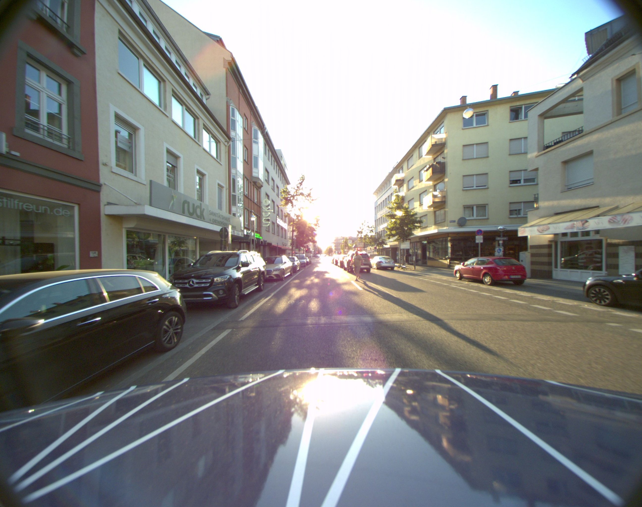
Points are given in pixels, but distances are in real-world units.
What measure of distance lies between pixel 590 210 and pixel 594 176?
159 centimetres

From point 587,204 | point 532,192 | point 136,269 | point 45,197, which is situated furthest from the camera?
point 532,192

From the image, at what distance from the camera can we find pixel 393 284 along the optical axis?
11725 millimetres

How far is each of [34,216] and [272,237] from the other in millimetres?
24215

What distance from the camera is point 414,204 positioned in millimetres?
31987

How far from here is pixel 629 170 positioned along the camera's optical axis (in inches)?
376

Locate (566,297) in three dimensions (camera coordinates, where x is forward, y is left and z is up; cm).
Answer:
(872, -943, -160)

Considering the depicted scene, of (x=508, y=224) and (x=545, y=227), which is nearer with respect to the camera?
(x=545, y=227)

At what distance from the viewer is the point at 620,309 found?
270 inches

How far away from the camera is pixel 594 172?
1076 centimetres

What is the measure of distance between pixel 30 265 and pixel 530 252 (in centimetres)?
2201

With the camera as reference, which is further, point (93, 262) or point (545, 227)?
point (545, 227)

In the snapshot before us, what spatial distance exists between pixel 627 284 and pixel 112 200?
1561cm

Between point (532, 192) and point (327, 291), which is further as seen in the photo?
point (532, 192)

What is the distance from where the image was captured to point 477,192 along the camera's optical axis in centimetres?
2246

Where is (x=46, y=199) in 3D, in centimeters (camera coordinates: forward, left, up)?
(564, 691, 142)

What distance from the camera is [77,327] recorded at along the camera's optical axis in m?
2.52

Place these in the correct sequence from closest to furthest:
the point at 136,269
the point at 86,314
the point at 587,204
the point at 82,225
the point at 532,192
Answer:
the point at 86,314 → the point at 82,225 → the point at 136,269 → the point at 587,204 → the point at 532,192

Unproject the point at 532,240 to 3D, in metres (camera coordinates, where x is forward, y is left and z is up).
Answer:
(13.96, -13.03, 0.95)

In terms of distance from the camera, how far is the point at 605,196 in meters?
10.4

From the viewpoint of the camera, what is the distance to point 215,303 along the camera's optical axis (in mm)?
6060

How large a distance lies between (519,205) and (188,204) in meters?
27.5

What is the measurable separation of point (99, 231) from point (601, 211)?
2022cm
